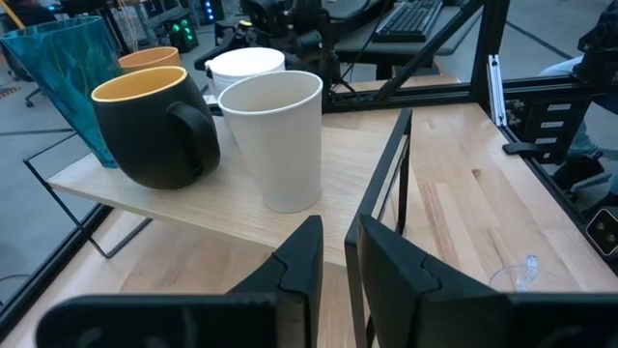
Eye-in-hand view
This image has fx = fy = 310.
**Question:** quick q: pixel (393, 212) farther from cam than pixel (48, 36)?
A. Yes B. No
**Answer:** A

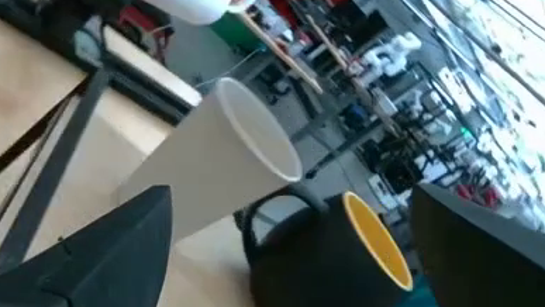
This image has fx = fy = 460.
**Question:** quick q: pixel (93, 24) farther from cam than pixel (410, 283)?
A. No B. Yes
**Answer:** B

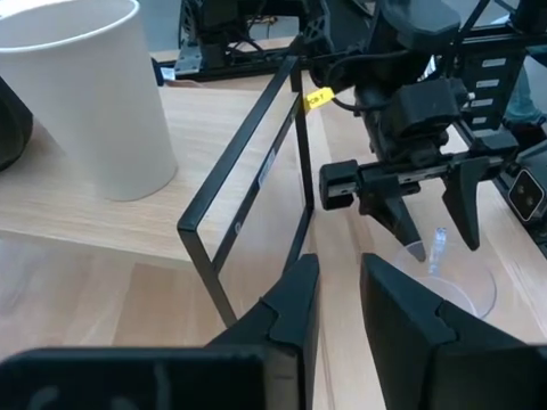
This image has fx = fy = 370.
**Question:** quick q: pixel (307, 207) farther from cam than pixel (86, 253)?
A. No B. Yes
**Answer:** B

